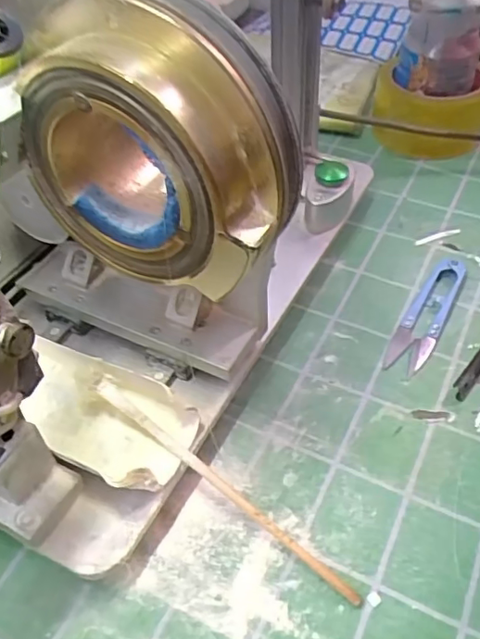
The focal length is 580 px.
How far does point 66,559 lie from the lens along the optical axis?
0.26 m

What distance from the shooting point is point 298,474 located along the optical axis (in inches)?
11.72

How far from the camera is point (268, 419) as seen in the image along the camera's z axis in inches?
12.66

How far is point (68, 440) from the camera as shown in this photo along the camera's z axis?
0.29 metres

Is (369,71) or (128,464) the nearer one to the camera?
(128,464)

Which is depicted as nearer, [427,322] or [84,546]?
[84,546]

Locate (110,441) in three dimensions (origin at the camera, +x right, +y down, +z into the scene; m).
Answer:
(-0.065, 0.061, 0.291)

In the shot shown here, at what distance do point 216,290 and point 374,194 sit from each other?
0.26 metres

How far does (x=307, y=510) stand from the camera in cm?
28.5

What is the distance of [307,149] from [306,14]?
104mm

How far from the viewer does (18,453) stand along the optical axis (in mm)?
250

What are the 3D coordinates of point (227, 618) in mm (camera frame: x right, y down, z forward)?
(-5, 130, 252)

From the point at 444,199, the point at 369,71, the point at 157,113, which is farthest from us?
the point at 369,71

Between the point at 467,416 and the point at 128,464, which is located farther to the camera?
the point at 467,416

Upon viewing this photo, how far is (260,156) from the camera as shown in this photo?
0.21 meters

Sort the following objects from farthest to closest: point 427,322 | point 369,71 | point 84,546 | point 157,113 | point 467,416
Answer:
point 369,71, point 427,322, point 467,416, point 84,546, point 157,113

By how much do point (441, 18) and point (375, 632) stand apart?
0.41 metres

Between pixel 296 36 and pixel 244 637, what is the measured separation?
0.35 m

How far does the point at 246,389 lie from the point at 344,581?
0.382 ft

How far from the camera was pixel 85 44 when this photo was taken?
0.689ft

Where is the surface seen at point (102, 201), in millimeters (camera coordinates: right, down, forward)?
(-58, -50, 247)

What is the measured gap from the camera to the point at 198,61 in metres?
0.19

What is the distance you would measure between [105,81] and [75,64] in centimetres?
1.2
